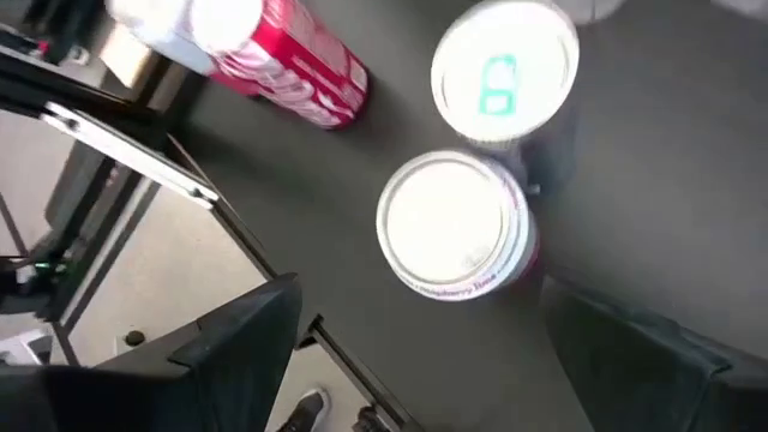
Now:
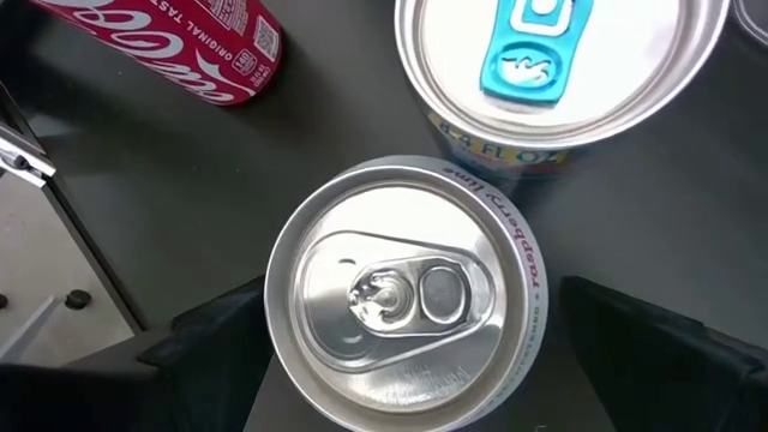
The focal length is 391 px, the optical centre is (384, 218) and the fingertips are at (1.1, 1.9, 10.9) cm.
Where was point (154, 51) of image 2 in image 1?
[297, 96]
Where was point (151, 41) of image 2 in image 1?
[296, 90]
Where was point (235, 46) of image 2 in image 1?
[341, 83]
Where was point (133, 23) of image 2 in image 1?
[289, 80]
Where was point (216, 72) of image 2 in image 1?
[330, 104]
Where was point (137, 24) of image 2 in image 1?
[291, 81]
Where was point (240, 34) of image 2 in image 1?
[343, 75]
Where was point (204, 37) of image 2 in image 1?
[325, 82]
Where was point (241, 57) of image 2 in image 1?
[345, 90]
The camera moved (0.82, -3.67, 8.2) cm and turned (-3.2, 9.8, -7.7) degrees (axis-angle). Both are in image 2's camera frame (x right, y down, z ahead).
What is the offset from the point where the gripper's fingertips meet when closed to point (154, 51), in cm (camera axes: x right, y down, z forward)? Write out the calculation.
Same point in image 1: (297, 96)
Lens distortion: small
With the camera's turn undone = (297, 96) rotated by (3.2, -9.8, 7.7) degrees = (241, 48)
Parallax in x = 241 - 154 = 87 px
Pixels from centre = 241 - 384 = -143 px
Depth = (focal length × move right - pixels from centre × move ahead) / parallax = (391 × 0.82 - (-143) × 8.2) / 87 = (320.62 - (-1172.6)) / 87 = 1493.22 / 87 = 17.2 cm
Right of the camera ≈ -10.3 cm
Down from the camera ≈ -7.4 cm
Offset = (right, down, depth) - fingertips = (-10.3, -7.4, 17.2) - (1.1, 1.9, 10.9) = (-11.4, -9.3, 6.3) cm
Between the fingers? no
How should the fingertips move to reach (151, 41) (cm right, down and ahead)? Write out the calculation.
Same point in image 1: (296, 90)
Lens distortion: small
With the camera's turn undone = (296, 90) rotated by (3.2, -9.8, 7.7) degrees = (241, 42)
Parallax in x = 241 - 151 = 90 px
Pixels from centre = 241 - 384 = -143 px
Depth = (focal length × move right - pixels from centre × move ahead) / parallax = (391 × 0.82 - (-143) × 8.2) / 90 = (320.62 - (-1172.6)) / 90 = 1493.22 / 90 = 16.6 cm
Right of the camera = (x - centre x) × depth / focal length = (151 - 384) × 16.6 / 391 = -9.9 cm
Down from the camera = (y - centre y) × depth / focal length = (41 - 218) × 16.6 / 391 = -7.5 cm
Offset = (right, down, depth) - fingertips = (-9.9, -7.5, 16.6) - (1.1, 1.9, 10.9) = (-11.0, -9.4, 5.7) cm
Between the fingers? no
